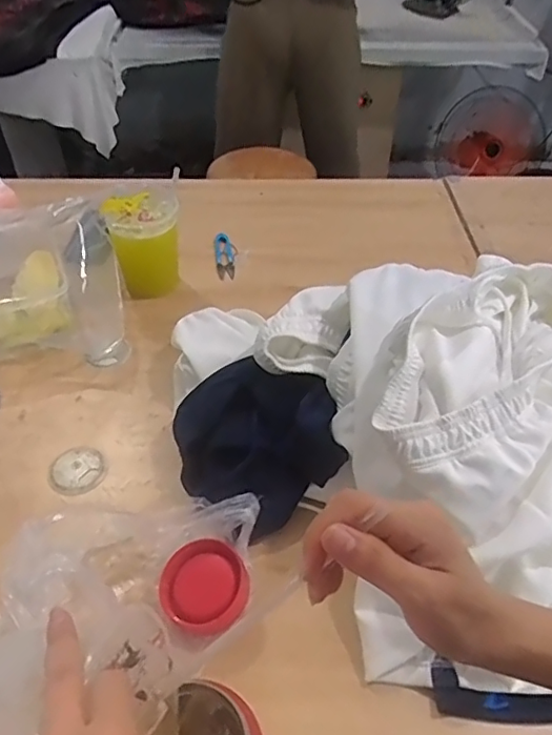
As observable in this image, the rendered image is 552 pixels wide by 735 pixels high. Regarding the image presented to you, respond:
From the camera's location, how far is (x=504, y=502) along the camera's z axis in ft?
1.709

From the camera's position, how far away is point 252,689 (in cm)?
53.6

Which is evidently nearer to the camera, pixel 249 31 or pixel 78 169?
pixel 249 31

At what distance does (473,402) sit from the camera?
1.794ft

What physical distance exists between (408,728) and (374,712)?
3.1 cm

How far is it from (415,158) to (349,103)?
105.5 centimetres

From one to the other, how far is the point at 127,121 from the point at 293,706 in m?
2.274

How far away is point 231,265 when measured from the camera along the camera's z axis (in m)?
0.965

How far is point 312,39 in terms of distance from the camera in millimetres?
1366

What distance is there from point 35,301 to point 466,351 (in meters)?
0.591

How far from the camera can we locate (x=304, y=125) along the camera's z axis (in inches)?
62.64

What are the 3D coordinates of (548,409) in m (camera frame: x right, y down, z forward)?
(0.257, 0.040, 0.553)

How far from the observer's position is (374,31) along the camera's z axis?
2075 millimetres

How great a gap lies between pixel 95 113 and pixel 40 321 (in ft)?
3.412

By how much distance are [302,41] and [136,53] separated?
75.0 cm

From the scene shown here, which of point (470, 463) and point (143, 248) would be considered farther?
point (143, 248)

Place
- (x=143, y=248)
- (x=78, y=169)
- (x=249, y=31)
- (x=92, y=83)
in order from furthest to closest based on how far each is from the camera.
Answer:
(x=78, y=169) → (x=92, y=83) → (x=249, y=31) → (x=143, y=248)

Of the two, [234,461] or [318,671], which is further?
[234,461]

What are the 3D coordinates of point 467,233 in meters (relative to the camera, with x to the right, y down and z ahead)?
(0.344, -0.240, 1.055)

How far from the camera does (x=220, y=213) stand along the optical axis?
108.1 cm

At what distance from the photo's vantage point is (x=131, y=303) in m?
0.909

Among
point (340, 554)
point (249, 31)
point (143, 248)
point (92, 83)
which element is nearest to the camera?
point (340, 554)

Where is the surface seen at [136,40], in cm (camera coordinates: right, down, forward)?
(-43.9, -102.8, 184.1)
